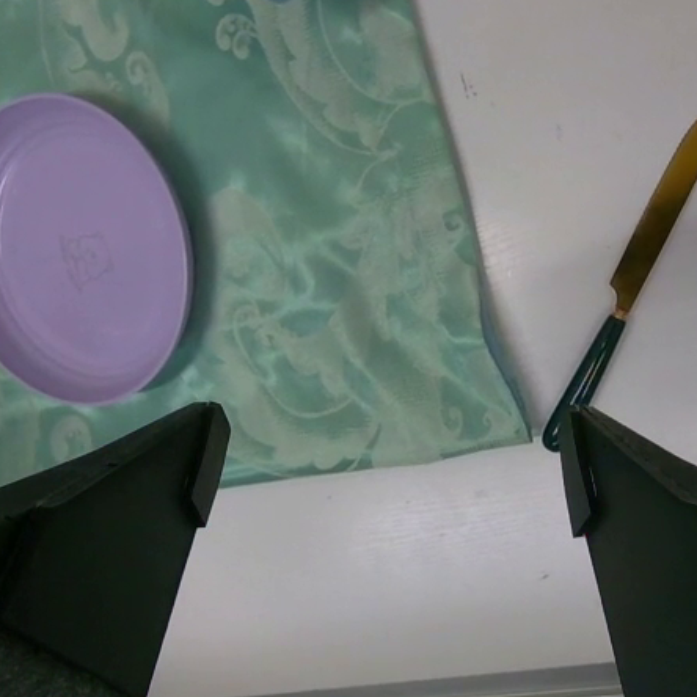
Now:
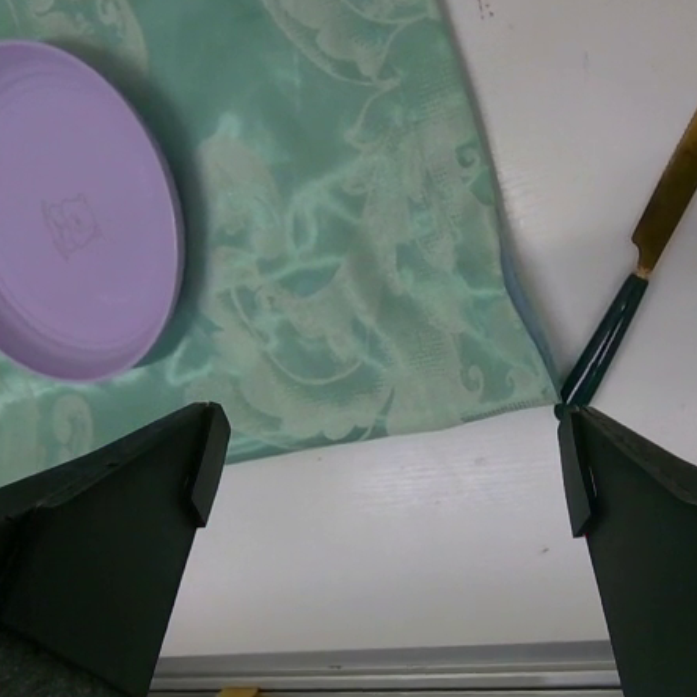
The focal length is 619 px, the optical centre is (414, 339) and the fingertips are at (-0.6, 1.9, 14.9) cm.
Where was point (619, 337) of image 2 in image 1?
[601, 371]
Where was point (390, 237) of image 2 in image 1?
[381, 288]
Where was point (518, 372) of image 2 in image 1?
[494, 413]
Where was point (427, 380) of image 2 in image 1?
[411, 418]
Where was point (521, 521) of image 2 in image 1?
[523, 550]
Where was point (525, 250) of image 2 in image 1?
[503, 301]
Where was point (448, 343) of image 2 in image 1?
[430, 385]
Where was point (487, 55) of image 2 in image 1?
[473, 132]
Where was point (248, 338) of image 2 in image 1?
[248, 372]
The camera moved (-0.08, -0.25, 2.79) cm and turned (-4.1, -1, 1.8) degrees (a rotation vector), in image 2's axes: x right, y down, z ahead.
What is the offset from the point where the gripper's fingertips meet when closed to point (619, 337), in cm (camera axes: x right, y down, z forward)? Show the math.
Same point in image 1: (601, 371)
Lens distortion: too large to triangulate
Depth ≈ 29.3 cm
Right of the camera = (x - centre x) · depth / focal length = (619 - 414) · 29.3 / 619 = 9.7 cm
Down from the camera = (y - centre y) · depth / focal length = (337 - 339) · 29.3 / 619 = -0.1 cm
From the fingertips = (right, down, depth) - fingertips = (9.7, -0.1, 29.3) - (-0.6, 1.9, 14.9) = (10.3, -2.0, 14.4) cm
Would the fingertips close on that exact spot? no
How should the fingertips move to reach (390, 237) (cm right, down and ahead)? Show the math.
Same point in image 1: (381, 288)
Lens distortion: small
Without the rotation = (381, 288) rotated by (4.1, 1, -1.8) degrees = (389, 244)
Shift in y = 244 - 237 = 7 px, too small to triangulate
Depth ≈ 31.7 cm
Right of the camera = (x - centre x) · depth / focal length = (390 - 414) · 31.7 / 619 = -1.2 cm
Down from the camera = (y - centre y) · depth / focal length = (237 - 339) · 31.7 / 619 = -5.2 cm
From the fingertips = (right, down, depth) - fingertips = (-1.2, -5.2, 31.7) - (-0.6, 1.9, 14.9) = (-0.6, -7.1, 16.8) cm
Would the fingertips close on that exact spot? no
